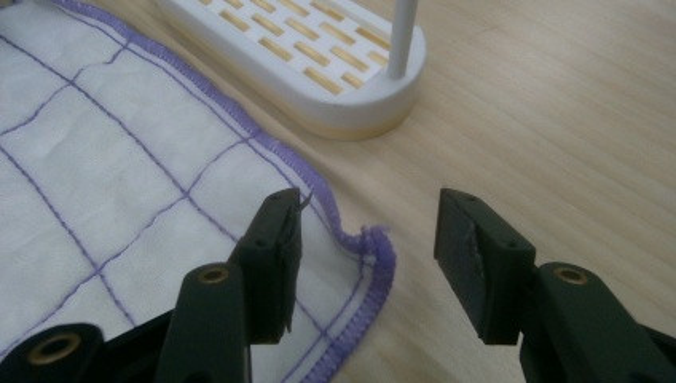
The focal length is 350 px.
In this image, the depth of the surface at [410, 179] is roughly 14.8 centimetres.
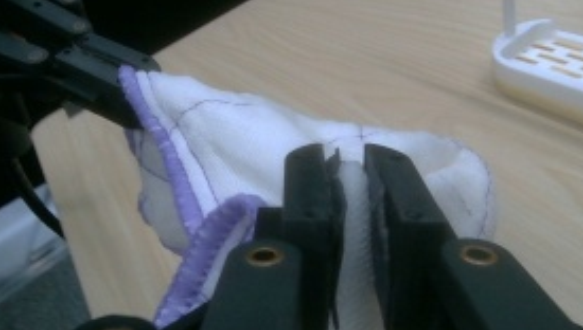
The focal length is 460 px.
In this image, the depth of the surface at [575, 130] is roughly 27.6 centimetres.
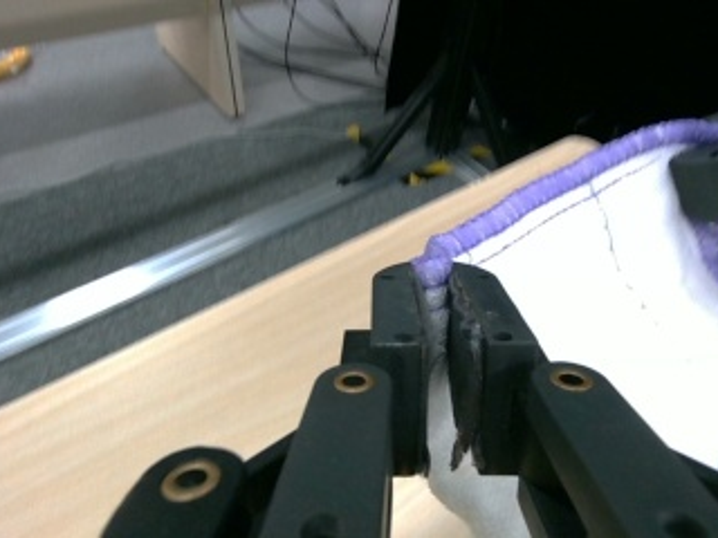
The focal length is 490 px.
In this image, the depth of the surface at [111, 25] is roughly 122.0 centimetres.
